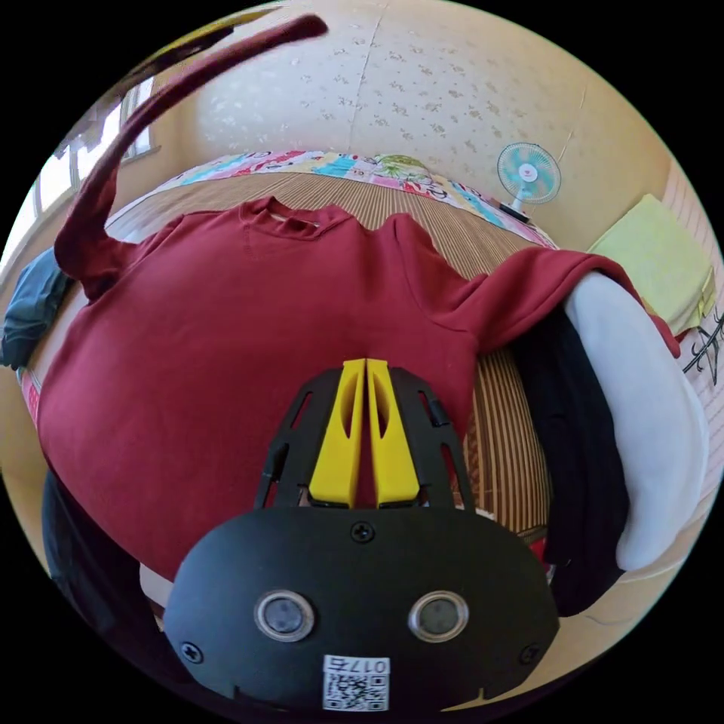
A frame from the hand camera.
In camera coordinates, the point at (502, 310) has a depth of 17.9 centimeters.
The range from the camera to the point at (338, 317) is 19.9 centimeters.
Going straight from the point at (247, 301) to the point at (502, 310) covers 26.0 centimeters.
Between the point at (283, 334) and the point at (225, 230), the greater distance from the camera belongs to the point at (225, 230).
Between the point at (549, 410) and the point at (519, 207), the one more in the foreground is the point at (549, 410).
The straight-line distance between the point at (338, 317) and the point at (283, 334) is 5.4 centimeters.
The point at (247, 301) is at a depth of 19.4 centimeters.
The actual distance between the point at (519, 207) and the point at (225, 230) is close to 163.4 centimeters.
